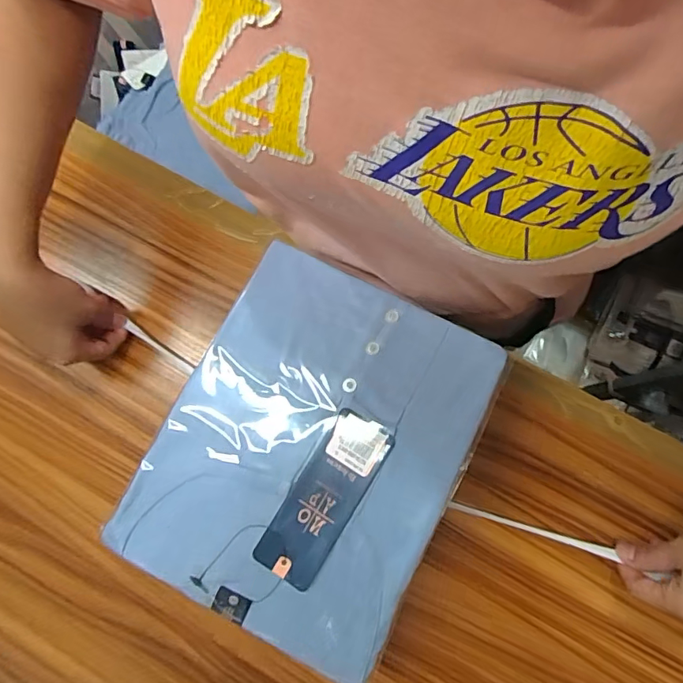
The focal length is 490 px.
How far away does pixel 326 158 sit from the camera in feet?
0.656

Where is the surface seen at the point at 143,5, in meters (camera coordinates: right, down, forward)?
(-0.123, -0.210, 0.298)

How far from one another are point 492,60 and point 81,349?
394 mm

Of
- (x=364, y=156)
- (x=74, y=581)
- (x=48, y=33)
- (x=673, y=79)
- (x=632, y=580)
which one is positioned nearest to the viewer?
(x=673, y=79)

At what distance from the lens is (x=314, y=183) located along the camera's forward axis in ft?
0.720

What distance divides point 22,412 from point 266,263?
0.293m

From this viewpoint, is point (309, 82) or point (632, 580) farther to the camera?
point (632, 580)

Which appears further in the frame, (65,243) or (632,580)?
(65,243)

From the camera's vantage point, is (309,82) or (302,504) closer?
(309,82)

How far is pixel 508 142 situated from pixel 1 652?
54.6 centimetres

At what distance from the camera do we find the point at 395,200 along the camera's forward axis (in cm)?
20.4

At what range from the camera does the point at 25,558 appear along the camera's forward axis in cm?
45.3

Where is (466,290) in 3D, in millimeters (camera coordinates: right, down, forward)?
(89, -38, 342)

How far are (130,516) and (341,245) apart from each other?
24.6 centimetres

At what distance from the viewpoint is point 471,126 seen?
6.49 inches

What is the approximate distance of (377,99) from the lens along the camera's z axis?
17.4cm

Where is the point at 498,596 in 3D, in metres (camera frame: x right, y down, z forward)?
(0.139, 0.222, 0.438)

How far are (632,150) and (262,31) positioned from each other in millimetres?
133

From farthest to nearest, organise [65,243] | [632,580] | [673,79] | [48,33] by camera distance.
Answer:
[65,243], [632,580], [48,33], [673,79]

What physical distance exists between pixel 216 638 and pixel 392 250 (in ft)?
1.186

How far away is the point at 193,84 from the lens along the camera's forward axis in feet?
0.663

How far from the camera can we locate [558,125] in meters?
0.152

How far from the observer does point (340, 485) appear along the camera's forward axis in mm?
354
